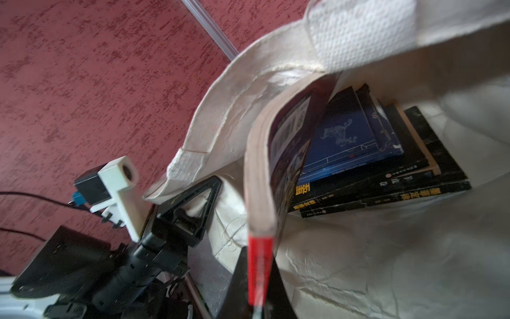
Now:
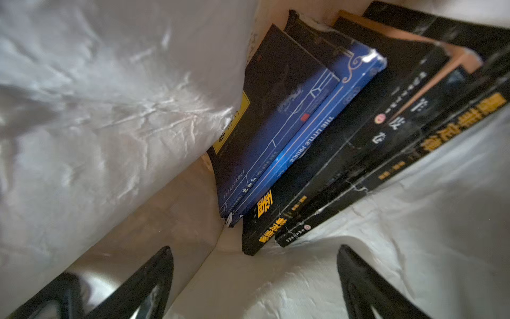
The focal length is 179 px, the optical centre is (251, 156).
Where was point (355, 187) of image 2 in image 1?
[360, 201]
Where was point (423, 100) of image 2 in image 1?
[410, 176]
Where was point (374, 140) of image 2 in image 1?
[381, 184]
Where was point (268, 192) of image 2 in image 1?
[307, 184]
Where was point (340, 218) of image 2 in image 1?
[344, 214]
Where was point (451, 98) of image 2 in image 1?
[422, 181]
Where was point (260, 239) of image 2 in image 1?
[294, 206]
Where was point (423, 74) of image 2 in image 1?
[415, 166]
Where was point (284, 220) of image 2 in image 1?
[314, 202]
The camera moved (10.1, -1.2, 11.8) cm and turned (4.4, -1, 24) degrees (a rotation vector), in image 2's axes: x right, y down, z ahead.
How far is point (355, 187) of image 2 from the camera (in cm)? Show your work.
Same point in image 1: (360, 201)
Lens distortion: small
Without the rotation = (360, 201) rotated by (-4.4, 1, -24) degrees = (378, 166)
Shift in x = 378 − 355 = 23 px
Pixels from centre = 378 − 251 = 127 px
Depth = (focal length × move right − pixels from centre × move ahead) ÷ shift = (179 × 10.1 − 127 × 11.8) ÷ 23 = (1807.9 − 1498.6) ÷ 23 = 309.3 ÷ 23 = 13.4 cm
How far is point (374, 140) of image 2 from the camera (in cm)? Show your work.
Same point in image 1: (381, 184)
Lens distortion: small
Without the rotation = (381, 184) rotated by (-4.4, 1, -24) degrees = (389, 141)
Shift in x = 389 − 374 = 15 px
Pixels from centre = 389 − 251 = 138 px
Depth = (focal length × move right − pixels from centre × move ahead) ÷ shift = (179 × 10.1 − 138 × 11.8) ÷ 15 = (1807.9 − 1628.4) ÷ 15 = 179.5 ÷ 15 = 12.0 cm
